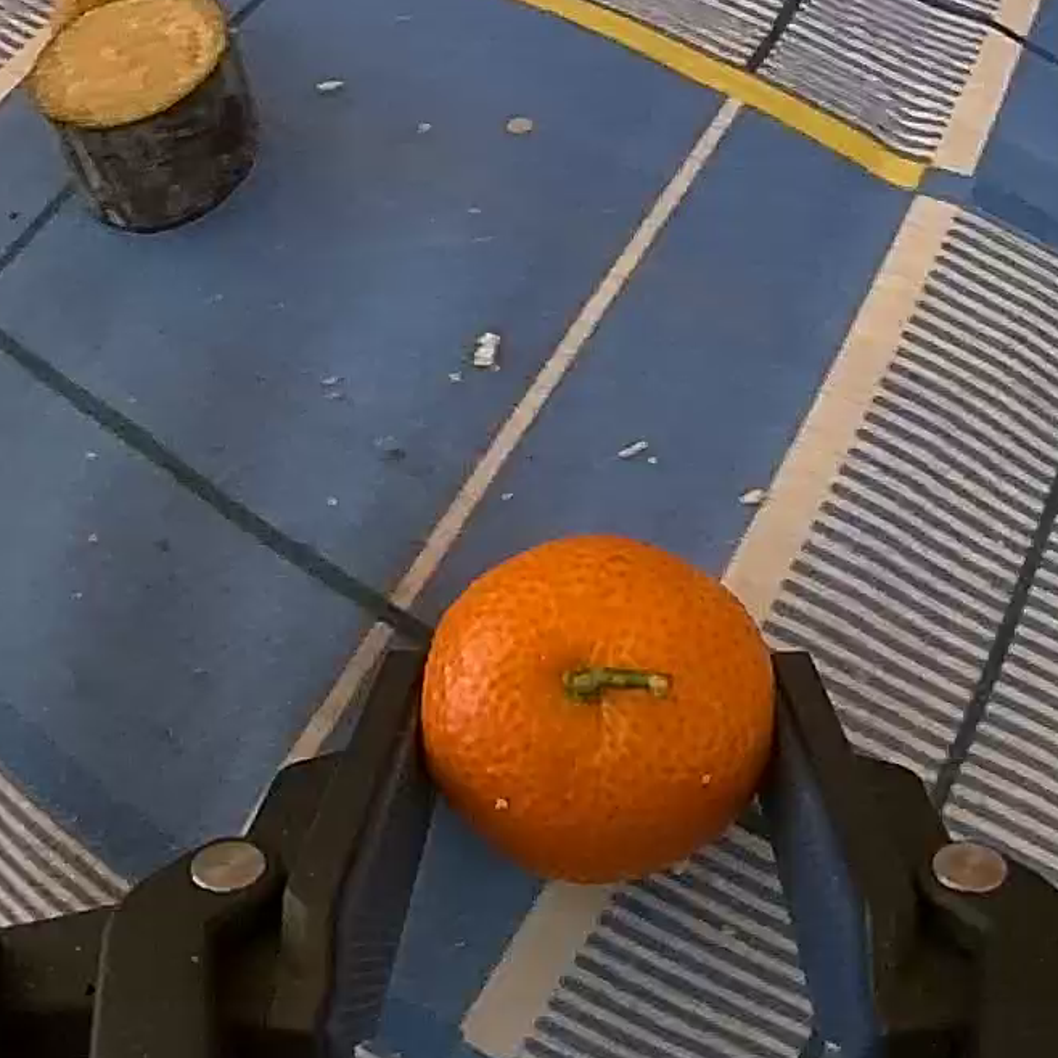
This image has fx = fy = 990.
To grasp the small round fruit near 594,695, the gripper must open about 0.037 meters.
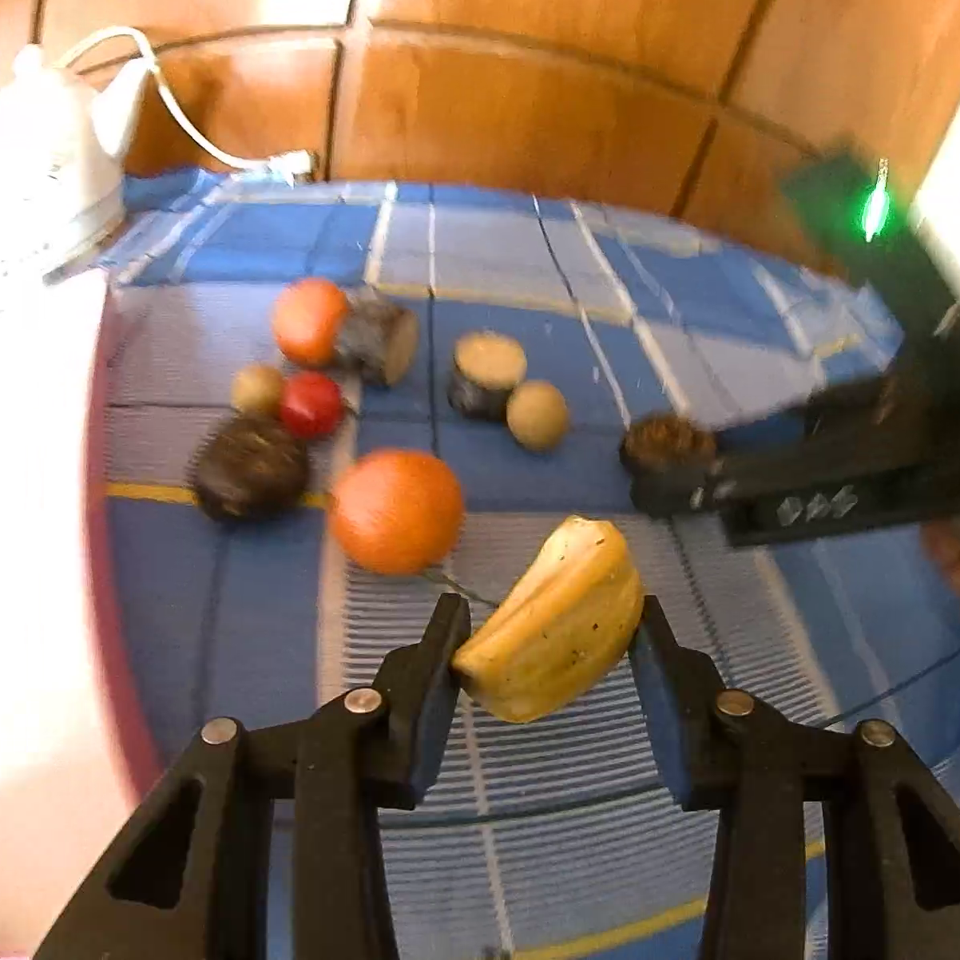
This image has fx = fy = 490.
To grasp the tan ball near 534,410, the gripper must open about 0.027 meters.
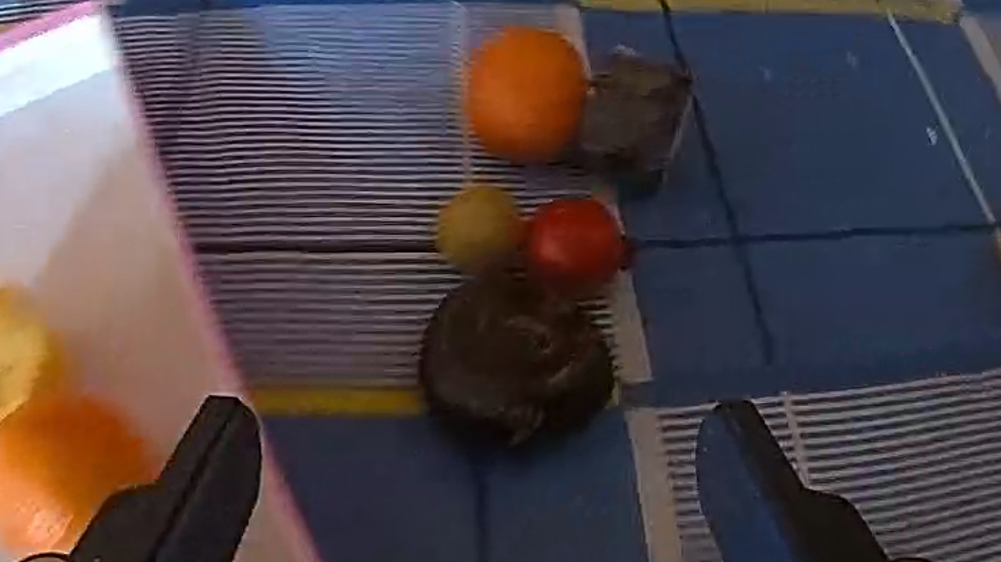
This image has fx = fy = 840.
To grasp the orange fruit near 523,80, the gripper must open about 0.033 meters.
